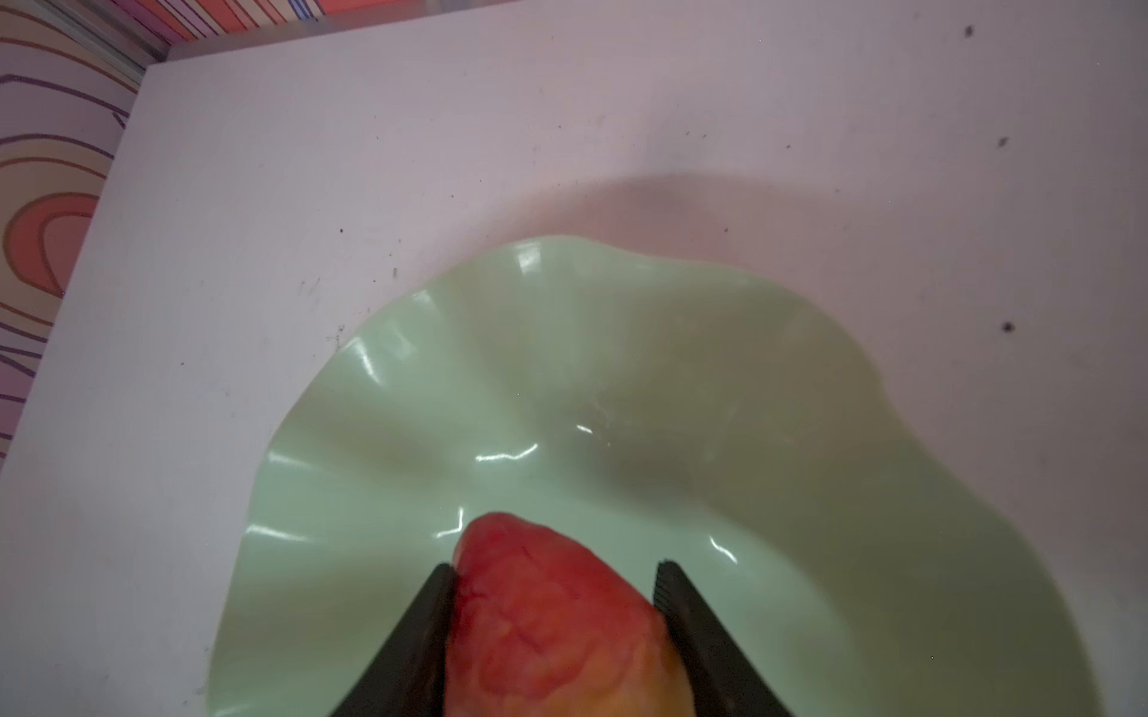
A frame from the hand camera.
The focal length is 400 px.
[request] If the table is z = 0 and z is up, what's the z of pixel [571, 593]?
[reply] 9.6 cm.
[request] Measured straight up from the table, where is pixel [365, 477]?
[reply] 3.7 cm.
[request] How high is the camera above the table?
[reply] 17.2 cm.
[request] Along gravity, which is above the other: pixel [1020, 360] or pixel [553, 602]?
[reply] Pixel [553, 602].
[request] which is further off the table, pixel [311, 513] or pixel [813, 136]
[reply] Pixel [311, 513].
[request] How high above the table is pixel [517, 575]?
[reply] 9.7 cm.
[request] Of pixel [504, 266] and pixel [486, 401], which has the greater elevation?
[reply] Pixel [504, 266].
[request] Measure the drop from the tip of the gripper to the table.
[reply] 7.5 cm.
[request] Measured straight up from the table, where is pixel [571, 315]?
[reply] 4.4 cm.
